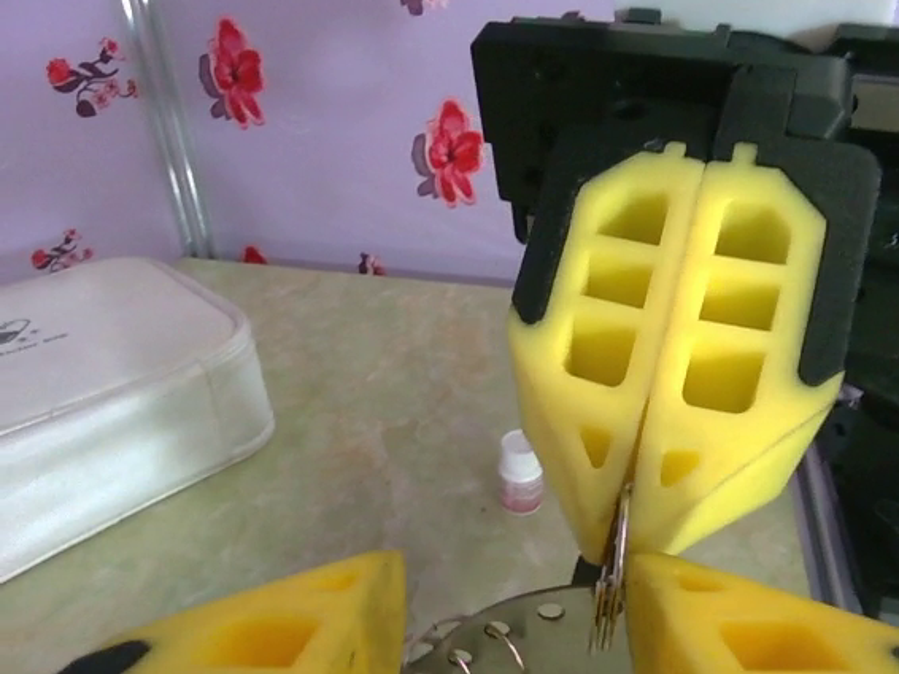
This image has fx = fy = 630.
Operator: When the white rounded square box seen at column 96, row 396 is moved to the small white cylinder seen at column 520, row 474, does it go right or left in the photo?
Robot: right
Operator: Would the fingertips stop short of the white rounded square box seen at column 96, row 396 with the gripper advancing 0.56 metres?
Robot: nope
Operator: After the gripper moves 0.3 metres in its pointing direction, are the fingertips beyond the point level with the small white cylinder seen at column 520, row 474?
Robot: yep
